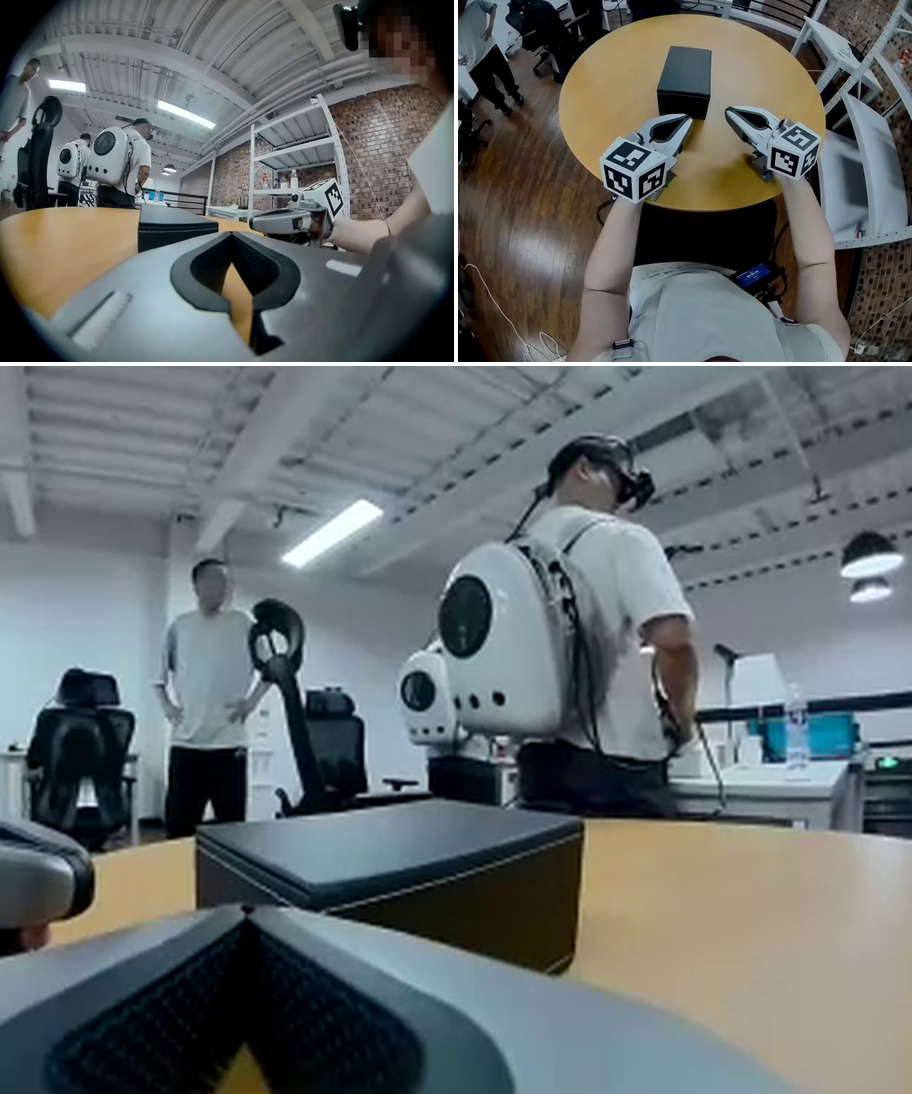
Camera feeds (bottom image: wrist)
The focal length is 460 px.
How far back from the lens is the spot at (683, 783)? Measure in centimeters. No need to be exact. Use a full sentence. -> From where the picture was taken, the spot at (683, 783) is about 117 centimeters away.
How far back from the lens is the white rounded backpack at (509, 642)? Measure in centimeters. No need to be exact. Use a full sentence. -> The distance between the lens and the white rounded backpack at (509, 642) is 98 centimeters.
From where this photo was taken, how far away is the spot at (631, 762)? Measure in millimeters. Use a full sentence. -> The spot at (631, 762) lies at roughly 1089 millimeters from the camera.
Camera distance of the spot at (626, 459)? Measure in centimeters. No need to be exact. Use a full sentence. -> The depth of the spot at (626, 459) is 119 centimeters.
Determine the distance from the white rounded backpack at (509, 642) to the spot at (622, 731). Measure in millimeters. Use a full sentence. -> As the crow flies, the white rounded backpack at (509, 642) to the spot at (622, 731) is 329 millimeters.
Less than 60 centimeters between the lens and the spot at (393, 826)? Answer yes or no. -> yes
